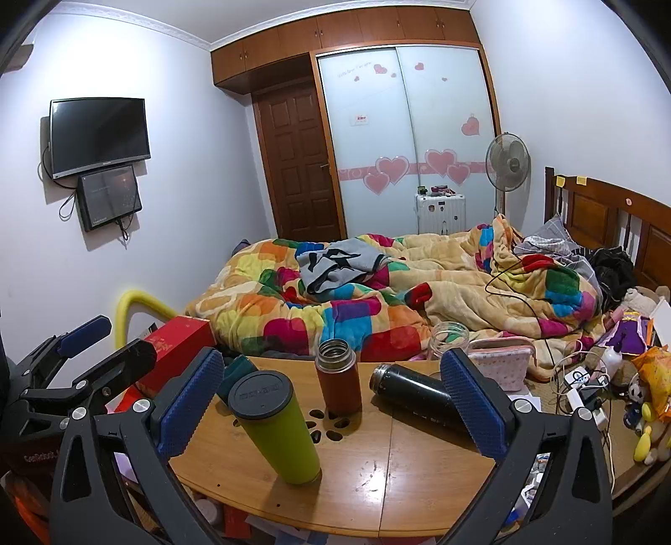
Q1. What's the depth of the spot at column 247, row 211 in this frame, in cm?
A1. Around 259.6 cm

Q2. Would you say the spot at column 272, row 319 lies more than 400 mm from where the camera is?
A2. Yes

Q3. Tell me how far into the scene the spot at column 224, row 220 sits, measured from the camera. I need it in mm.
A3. Around 2179 mm

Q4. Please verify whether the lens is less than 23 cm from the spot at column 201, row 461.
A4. No

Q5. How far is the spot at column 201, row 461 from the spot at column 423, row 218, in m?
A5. Around 1.822 m

